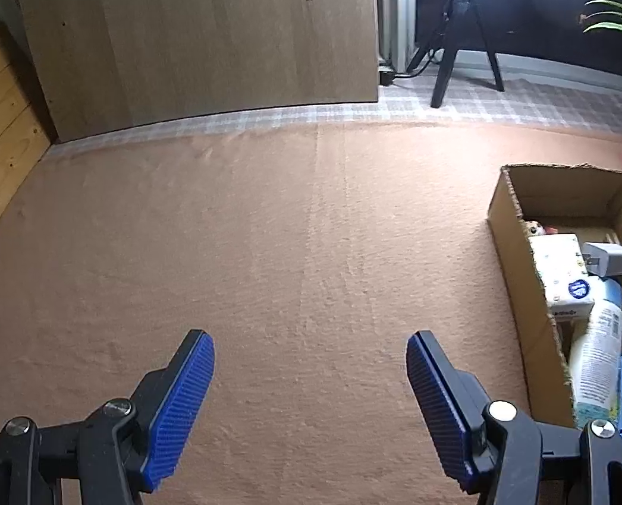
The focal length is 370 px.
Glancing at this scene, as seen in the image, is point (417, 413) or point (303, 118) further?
point (303, 118)

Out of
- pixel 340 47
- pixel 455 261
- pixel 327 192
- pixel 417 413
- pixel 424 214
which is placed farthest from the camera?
pixel 340 47

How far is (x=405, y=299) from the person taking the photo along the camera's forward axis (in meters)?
0.29

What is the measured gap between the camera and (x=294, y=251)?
1.104 ft

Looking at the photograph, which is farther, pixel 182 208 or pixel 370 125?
pixel 370 125

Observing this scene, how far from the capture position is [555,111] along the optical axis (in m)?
0.45

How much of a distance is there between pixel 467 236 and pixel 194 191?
0.977 feet

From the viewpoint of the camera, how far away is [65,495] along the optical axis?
206 mm

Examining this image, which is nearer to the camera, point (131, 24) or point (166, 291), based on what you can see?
point (166, 291)

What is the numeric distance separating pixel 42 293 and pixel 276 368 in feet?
0.95

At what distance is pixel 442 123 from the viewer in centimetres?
43.4

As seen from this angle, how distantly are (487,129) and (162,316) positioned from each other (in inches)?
17.33

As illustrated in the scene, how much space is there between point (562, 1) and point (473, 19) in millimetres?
263

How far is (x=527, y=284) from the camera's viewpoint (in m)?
0.24

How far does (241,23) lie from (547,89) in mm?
512

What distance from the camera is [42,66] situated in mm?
437

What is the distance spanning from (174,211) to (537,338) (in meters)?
0.37

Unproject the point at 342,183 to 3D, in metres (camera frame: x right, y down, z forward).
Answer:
(0.033, -0.073, 0.384)

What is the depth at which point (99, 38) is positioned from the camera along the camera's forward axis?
0.42m

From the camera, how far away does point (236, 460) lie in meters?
0.23

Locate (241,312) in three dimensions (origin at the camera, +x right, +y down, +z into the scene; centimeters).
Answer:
(-5.9, 5.1, 30.4)

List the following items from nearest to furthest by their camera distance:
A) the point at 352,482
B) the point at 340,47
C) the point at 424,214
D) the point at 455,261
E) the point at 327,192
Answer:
the point at 352,482, the point at 455,261, the point at 424,214, the point at 327,192, the point at 340,47

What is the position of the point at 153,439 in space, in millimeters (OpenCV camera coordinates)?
(-33, 39, 65)
